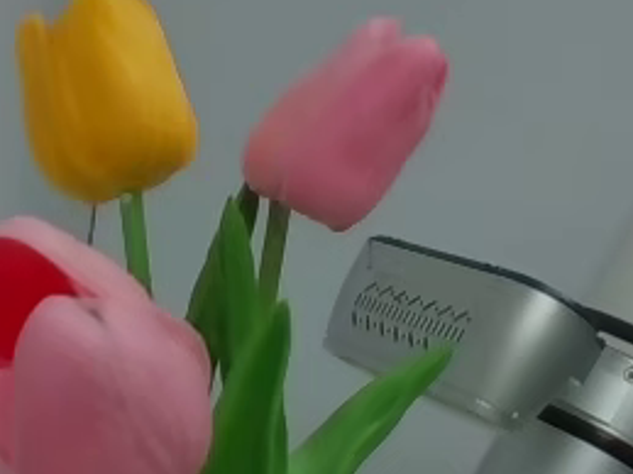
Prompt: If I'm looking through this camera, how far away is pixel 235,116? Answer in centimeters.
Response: Estimated at 104.9 centimeters.

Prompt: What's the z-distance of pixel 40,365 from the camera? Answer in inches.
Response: It's 6.4 inches away.

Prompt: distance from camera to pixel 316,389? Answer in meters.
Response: Depth: 1.067 meters.

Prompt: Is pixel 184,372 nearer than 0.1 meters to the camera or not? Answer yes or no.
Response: No

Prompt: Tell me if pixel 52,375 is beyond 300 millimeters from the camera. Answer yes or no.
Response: No

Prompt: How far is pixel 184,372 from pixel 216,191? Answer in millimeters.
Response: About 888 millimeters apart.

